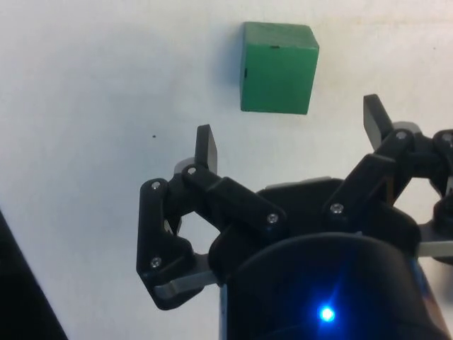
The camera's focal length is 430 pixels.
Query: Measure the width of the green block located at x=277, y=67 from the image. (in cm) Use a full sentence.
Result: In reality, the green block located at x=277, y=67 is 5.0 centimeters wide.
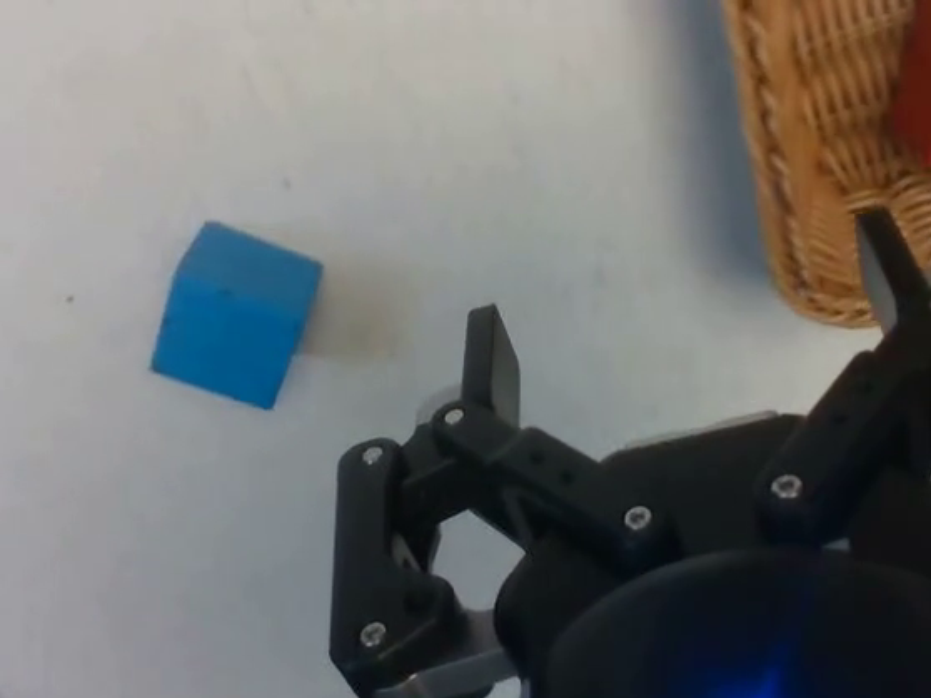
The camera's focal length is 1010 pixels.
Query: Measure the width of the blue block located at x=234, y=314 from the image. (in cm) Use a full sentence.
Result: In reality, the blue block located at x=234, y=314 is 5.1 centimeters wide.
